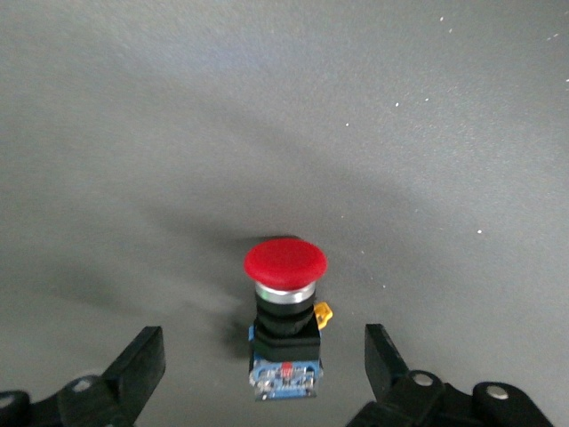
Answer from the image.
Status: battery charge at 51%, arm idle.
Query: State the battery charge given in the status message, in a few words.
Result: 51%
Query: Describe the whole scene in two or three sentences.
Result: A push button with a round red cap, a silver collar and a black body sits on a plain grey surface, with a blue part at its lower end and a small yellow piece on its side. Two black gripper fingers reach in from the bottom left and bottom right corners. A few small bright specks are scattered over the surface.
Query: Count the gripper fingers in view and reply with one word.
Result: Two
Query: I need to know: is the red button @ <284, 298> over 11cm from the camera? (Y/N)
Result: Y
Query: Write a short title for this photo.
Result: Push Button Between Gripper Fingers
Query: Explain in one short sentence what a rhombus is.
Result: A rhombus is a four-sided flat shape whose sides are all equal in length.
